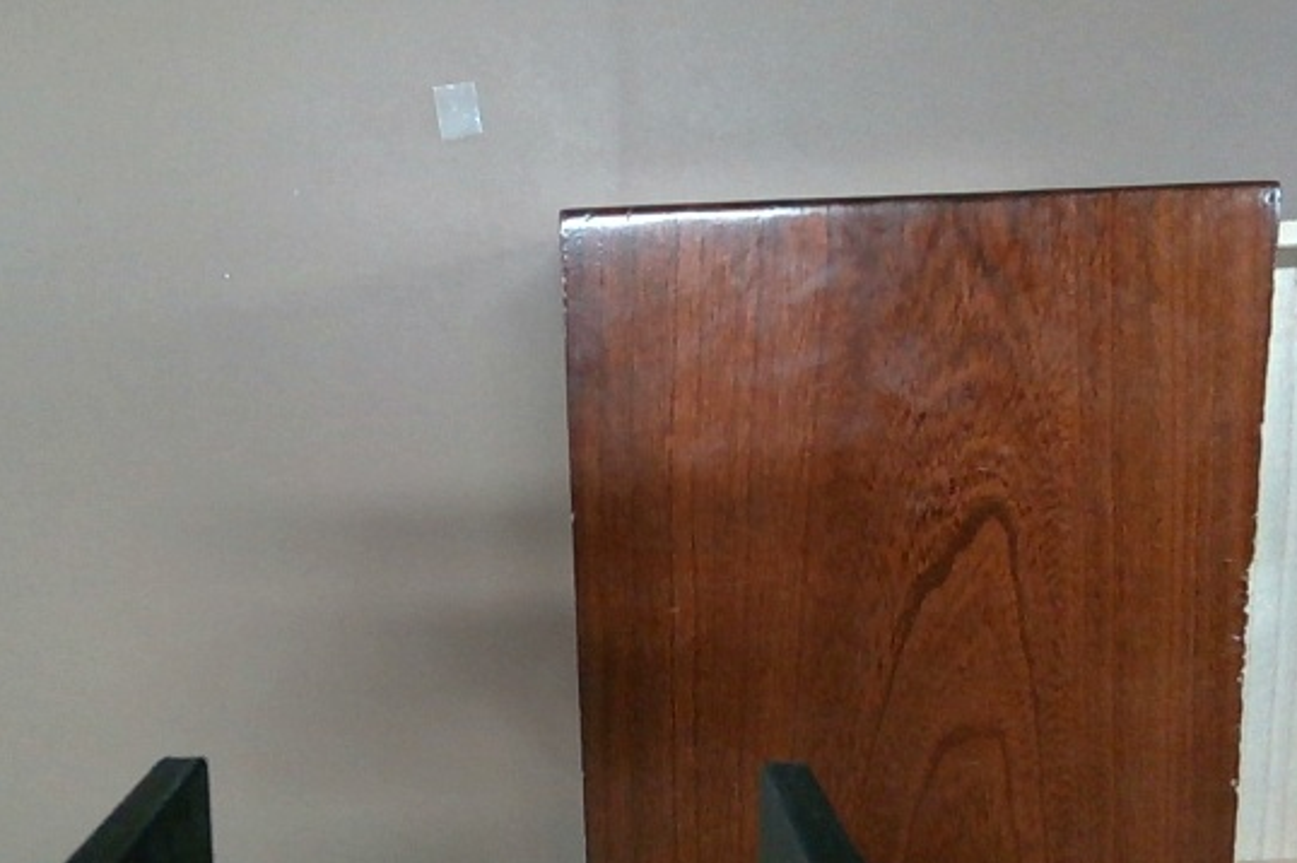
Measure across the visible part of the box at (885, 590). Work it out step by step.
Real size ≈ 25.1 cm
Edge pixels: (574, 590), (1245, 590)
Apparent size = 1245 − 574 = 671 px
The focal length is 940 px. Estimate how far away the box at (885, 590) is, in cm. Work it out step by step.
Depth = focal length × real size / apparent size = 940 × 25.1 / 671 = 35.2 cm
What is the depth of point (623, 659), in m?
0.358
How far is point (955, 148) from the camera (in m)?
0.526
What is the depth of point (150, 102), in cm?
53.3
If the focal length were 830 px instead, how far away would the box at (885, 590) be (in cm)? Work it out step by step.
Depth = focal length × real size / apparent size = 830 × 25.1 / 671 = 31.0 cm
